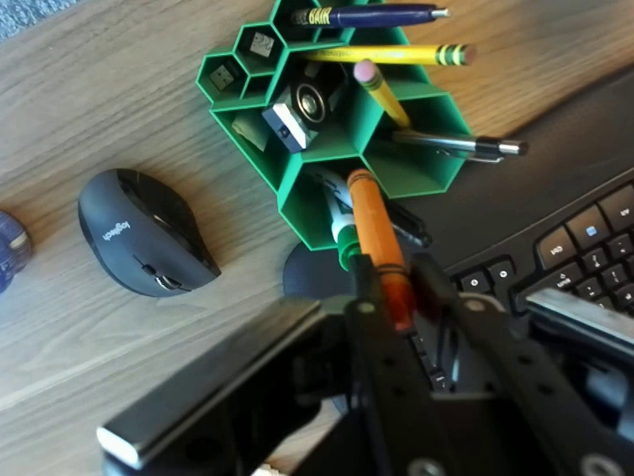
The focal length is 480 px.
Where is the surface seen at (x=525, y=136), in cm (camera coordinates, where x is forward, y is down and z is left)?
(32.0, -6.7, -13.7)

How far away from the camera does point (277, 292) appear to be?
37.2 cm

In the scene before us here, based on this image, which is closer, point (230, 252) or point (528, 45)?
point (528, 45)

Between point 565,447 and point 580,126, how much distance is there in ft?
0.962

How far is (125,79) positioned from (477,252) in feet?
0.839

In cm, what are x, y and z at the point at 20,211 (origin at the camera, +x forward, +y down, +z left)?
(32.7, -1.8, 20.2)

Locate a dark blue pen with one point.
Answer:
(384, 15)

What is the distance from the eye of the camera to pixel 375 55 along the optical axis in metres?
0.219

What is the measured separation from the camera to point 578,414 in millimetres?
82

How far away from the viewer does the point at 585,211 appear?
1.065ft

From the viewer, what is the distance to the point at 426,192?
257mm

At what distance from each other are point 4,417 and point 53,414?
4.0 cm

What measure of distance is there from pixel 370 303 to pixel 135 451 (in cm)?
6.9

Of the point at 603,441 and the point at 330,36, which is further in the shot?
the point at 330,36

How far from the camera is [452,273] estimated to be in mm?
340

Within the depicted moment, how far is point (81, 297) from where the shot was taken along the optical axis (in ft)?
1.181

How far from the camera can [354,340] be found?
4.38 inches
